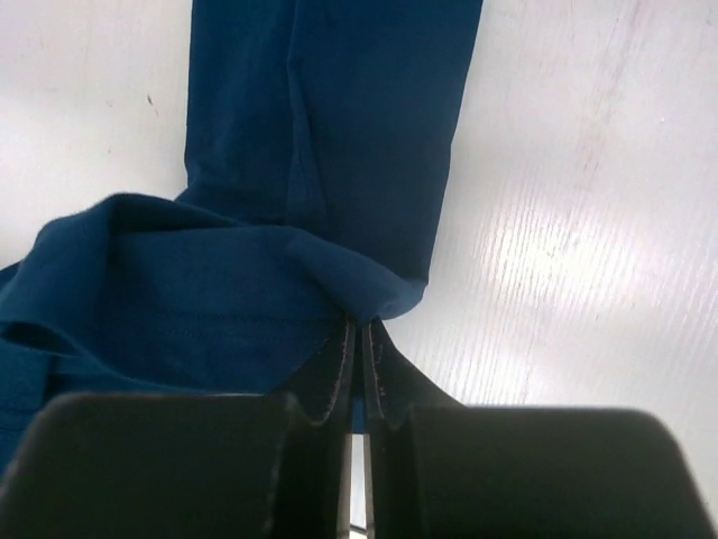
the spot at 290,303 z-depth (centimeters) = 15.0
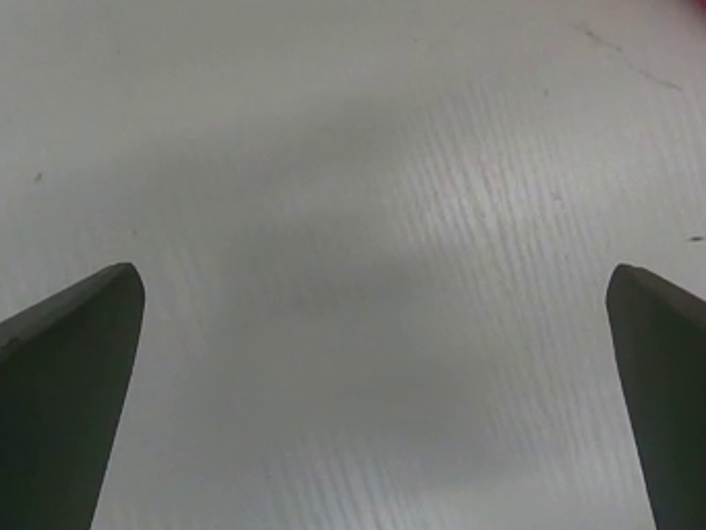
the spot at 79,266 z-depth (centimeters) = 26.2
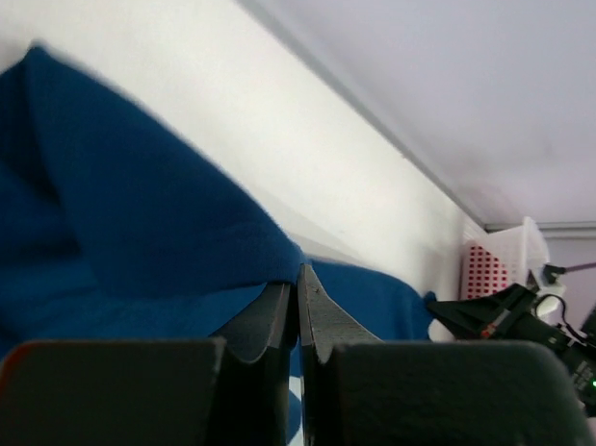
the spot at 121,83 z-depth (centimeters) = 23.2
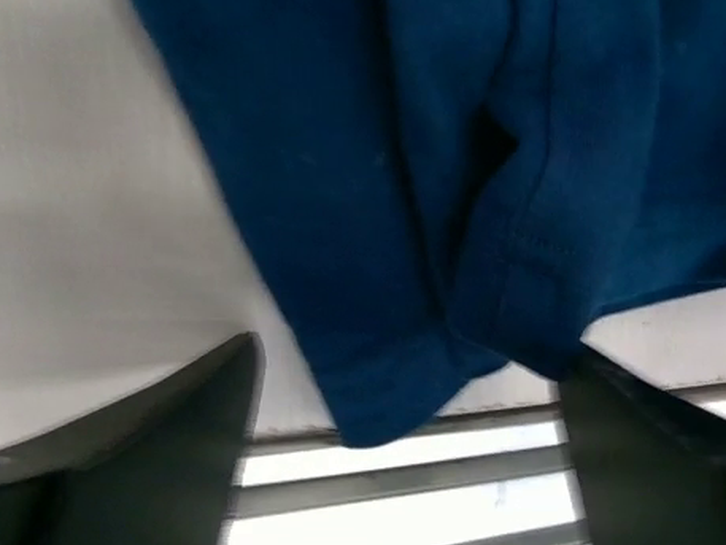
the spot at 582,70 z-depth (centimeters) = 12.8
